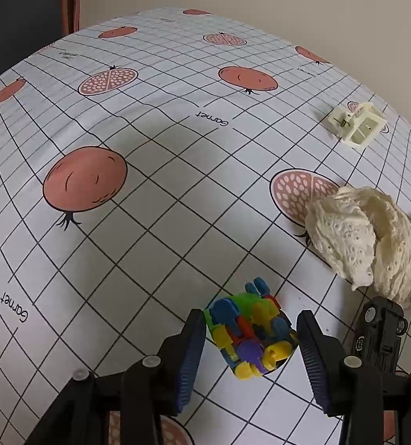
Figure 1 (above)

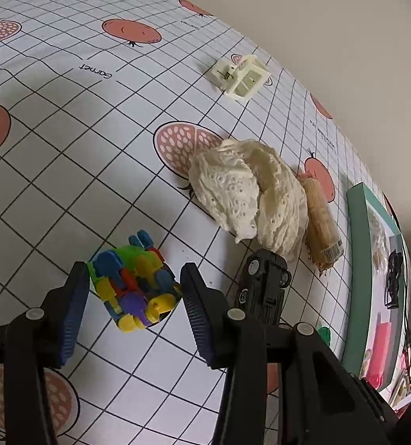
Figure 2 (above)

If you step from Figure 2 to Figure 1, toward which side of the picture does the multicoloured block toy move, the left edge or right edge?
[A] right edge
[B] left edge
A

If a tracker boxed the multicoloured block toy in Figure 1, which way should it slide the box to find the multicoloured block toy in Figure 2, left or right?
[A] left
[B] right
A

